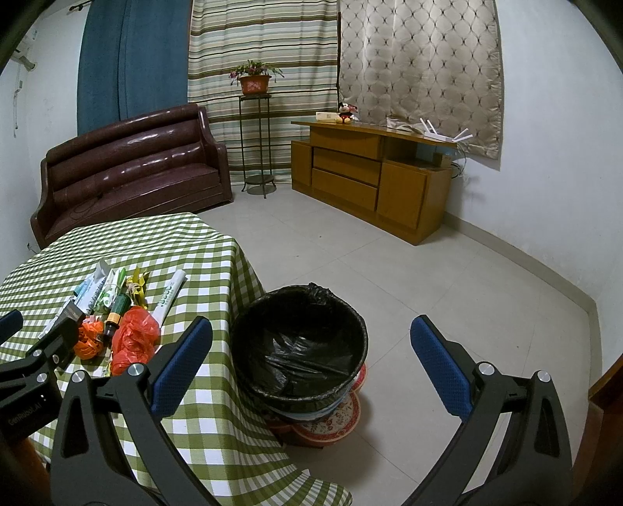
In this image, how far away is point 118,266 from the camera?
1.054ft

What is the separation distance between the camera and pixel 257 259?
53.52 inches

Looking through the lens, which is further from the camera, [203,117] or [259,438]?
[203,117]

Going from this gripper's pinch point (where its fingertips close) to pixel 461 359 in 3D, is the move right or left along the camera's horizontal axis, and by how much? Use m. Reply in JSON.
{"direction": "right", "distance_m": 0.055}

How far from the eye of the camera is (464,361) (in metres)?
0.069

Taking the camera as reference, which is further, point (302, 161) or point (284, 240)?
point (302, 161)

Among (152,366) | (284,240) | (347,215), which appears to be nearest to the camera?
(152,366)

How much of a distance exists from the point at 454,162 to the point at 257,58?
6.825ft

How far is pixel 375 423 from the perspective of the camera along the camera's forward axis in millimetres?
601

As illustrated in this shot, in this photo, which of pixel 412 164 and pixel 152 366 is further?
pixel 412 164

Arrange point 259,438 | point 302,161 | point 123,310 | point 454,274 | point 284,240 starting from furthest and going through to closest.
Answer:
point 302,161 → point 284,240 → point 454,274 → point 259,438 → point 123,310

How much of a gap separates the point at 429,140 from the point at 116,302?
1474mm

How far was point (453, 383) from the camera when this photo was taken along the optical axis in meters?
0.066

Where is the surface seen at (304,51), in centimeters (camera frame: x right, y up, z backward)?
(-7.5, 198.6, -178.1)

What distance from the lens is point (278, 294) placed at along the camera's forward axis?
44.1cm

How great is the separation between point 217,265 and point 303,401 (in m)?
0.225

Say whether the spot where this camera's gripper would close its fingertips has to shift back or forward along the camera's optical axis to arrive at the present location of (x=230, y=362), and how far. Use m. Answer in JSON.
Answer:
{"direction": "forward", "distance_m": 0.089}

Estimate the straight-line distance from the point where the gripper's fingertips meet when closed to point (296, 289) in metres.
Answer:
0.319

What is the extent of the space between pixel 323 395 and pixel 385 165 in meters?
1.417

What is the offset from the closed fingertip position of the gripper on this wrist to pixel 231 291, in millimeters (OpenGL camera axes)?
(-110, -18, -181)

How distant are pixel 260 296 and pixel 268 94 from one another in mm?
1996

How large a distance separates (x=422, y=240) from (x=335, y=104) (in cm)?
163.9

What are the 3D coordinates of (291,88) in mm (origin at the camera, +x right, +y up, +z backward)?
(-202, 1616, -1998)

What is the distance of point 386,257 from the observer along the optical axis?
1388 millimetres

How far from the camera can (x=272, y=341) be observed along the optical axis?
43.6 cm

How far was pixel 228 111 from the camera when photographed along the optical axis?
2.074m

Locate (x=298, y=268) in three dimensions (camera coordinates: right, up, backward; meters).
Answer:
(-0.074, -0.093, -1.299)
